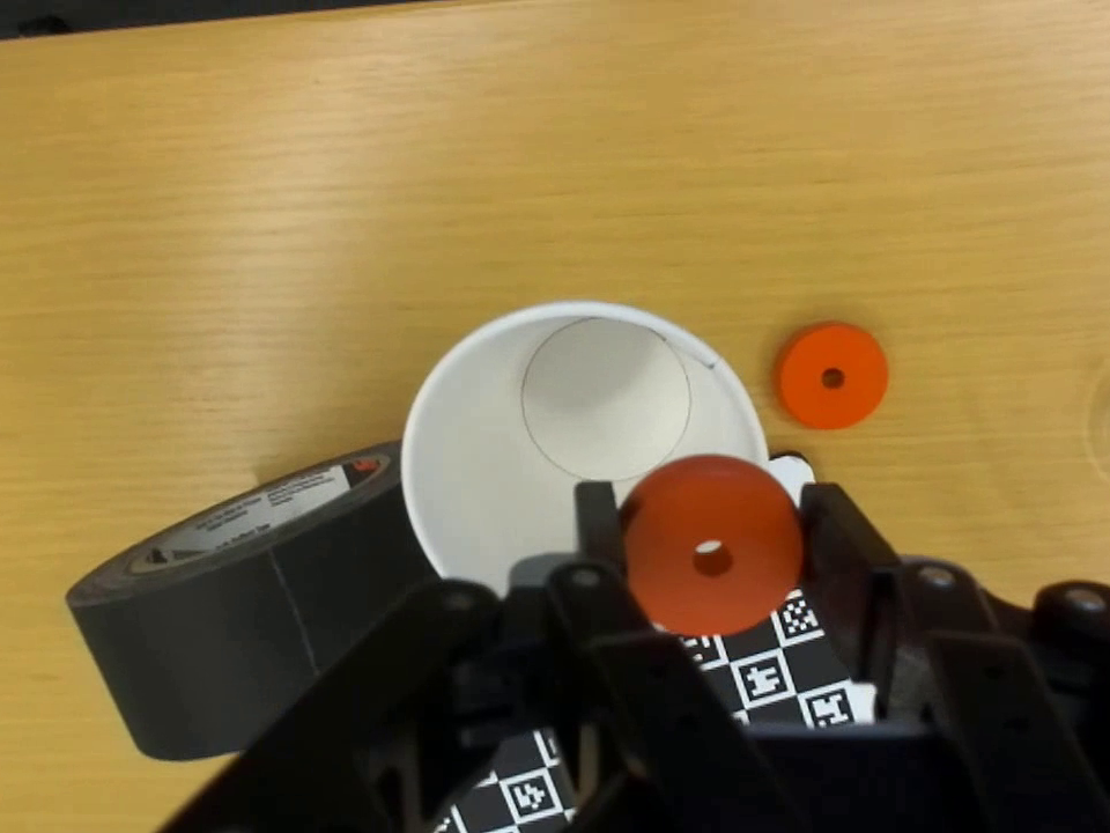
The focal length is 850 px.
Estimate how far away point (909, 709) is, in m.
0.108
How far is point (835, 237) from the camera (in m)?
0.286
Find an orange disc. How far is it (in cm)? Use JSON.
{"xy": [710, 522], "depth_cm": 16.2}
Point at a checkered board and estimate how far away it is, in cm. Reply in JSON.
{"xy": [771, 666], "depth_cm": 31.6}
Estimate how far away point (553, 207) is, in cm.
29.5
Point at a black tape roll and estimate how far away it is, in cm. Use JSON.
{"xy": [232, 603], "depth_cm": 21.3}
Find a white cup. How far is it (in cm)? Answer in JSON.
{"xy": [582, 391], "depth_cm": 30.2}
